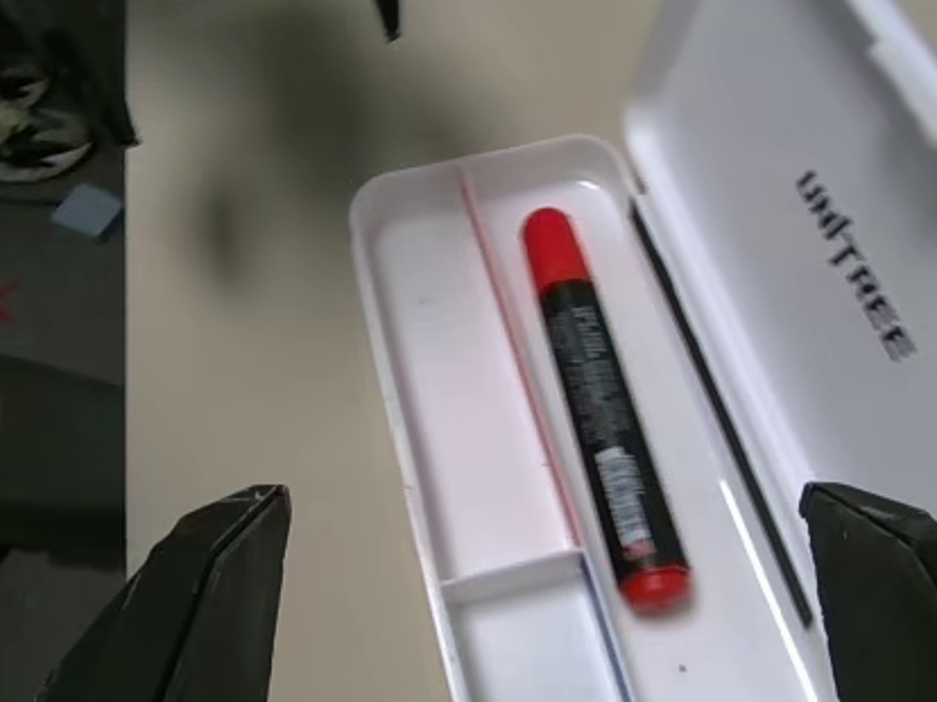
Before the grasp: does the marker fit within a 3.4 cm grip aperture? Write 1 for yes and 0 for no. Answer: 1
